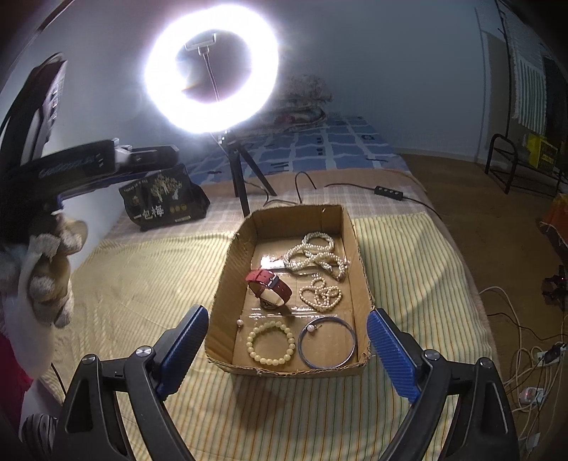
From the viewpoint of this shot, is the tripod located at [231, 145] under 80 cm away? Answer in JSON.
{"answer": true}

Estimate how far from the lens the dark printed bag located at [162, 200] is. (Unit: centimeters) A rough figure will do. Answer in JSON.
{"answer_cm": 49}

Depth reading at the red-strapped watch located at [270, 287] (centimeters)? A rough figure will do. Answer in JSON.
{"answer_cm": 26}

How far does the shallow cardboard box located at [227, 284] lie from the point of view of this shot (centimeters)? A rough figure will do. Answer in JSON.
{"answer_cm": 29}

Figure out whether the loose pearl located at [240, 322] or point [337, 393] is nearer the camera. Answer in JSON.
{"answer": "point [337, 393]"}

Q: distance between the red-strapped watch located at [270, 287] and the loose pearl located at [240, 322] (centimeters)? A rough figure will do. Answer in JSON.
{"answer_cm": 7}

